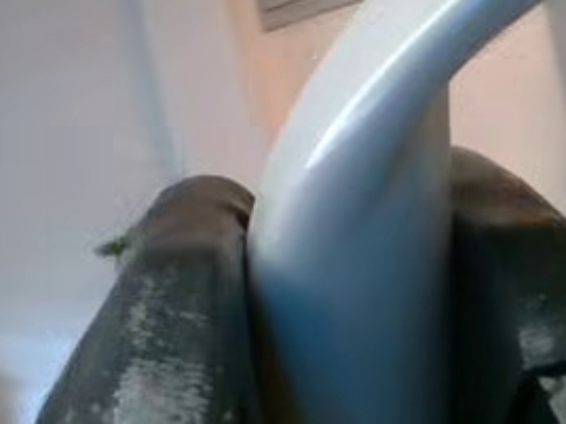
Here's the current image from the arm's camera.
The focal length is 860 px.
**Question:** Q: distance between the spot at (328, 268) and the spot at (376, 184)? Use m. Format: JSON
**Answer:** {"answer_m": 0.008}

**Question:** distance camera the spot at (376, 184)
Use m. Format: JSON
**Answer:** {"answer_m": 0.068}

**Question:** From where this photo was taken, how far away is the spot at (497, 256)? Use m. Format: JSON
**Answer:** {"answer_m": 0.071}

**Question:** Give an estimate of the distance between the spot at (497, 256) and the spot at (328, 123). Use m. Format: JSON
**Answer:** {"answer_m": 0.018}

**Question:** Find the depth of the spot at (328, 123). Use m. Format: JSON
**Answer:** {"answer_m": 0.069}

